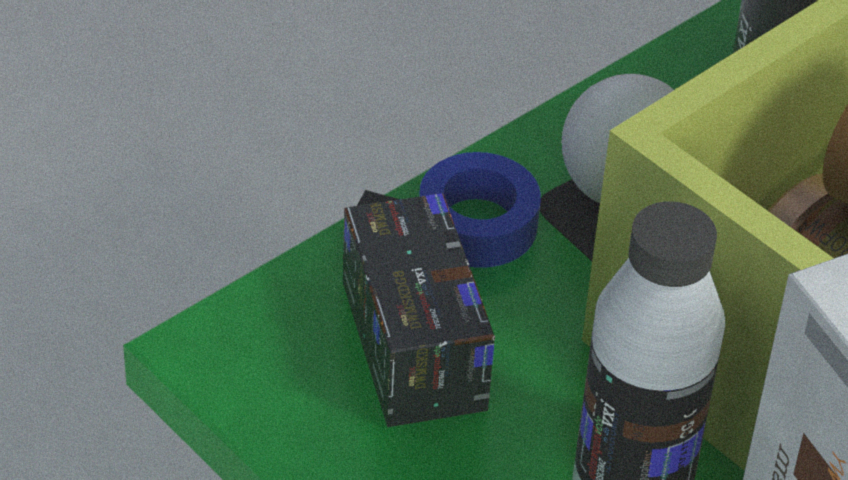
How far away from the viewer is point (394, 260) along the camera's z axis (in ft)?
3.046

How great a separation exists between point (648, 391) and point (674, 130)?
0.366ft

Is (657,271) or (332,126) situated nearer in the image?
(657,271)

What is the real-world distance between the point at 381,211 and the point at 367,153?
3.190 ft

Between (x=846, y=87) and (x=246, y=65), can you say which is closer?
(x=846, y=87)

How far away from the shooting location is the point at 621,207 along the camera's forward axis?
0.897m

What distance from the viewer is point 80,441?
1.688m

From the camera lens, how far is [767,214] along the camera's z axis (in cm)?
85.0

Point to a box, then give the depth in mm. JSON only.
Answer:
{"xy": [417, 310], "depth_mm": 909}

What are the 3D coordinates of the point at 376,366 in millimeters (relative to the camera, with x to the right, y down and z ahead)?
(-19, 51, 930)

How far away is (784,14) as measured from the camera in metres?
1.017

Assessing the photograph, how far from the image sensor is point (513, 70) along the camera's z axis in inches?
78.73

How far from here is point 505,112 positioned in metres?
1.961

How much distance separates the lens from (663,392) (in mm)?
834

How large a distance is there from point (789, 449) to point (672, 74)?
1.170 feet

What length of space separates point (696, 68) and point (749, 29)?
54 mm

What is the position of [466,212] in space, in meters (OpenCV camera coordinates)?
(0.019, -0.012, 1.016)

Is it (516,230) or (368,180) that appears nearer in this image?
(516,230)
